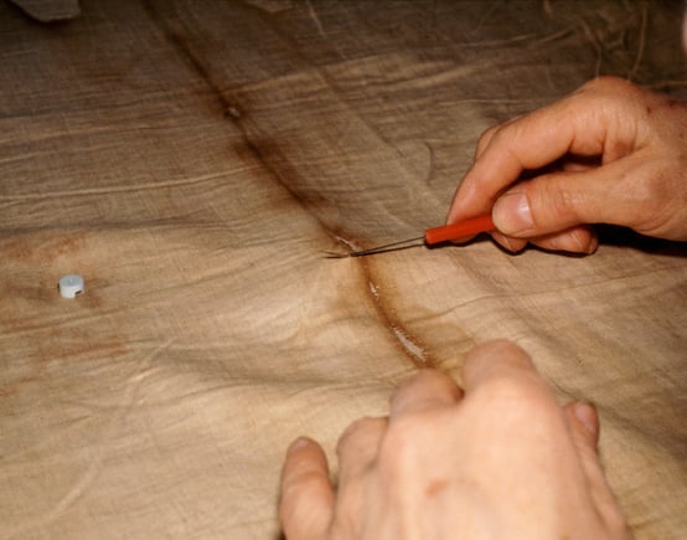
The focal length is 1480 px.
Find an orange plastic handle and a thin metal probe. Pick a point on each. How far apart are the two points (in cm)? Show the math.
Orange plastic handle: pixel (459, 230), depth ≈ 63.2 cm
Thin metal probe: pixel (381, 248), depth ≈ 63.4 cm
Gap in the image plane ≈ 3.4 cm
Depth gap = 63.4 - 63.2 = 0.2 cm
Total distance = √(gap in the image plane² + depth gap²) = √(3.4² + 0.2²) = 3.4 cm
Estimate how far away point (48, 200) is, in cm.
64.1
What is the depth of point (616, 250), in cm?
65.3
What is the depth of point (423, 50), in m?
0.77
